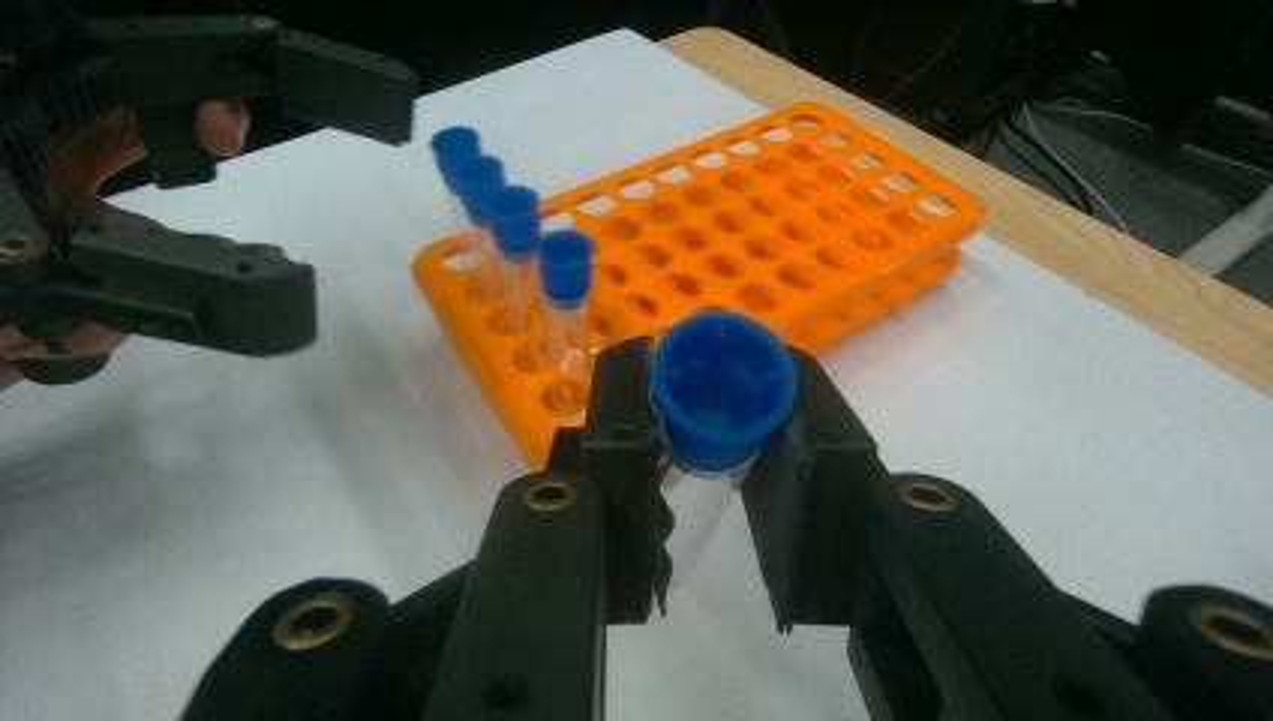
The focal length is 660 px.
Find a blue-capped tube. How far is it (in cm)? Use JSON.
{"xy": [568, 250], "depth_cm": 18.7}
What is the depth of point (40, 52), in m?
0.159
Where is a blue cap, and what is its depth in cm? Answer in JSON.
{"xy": [722, 395], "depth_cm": 9.3}
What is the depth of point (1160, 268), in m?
0.378
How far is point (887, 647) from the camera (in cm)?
6.9
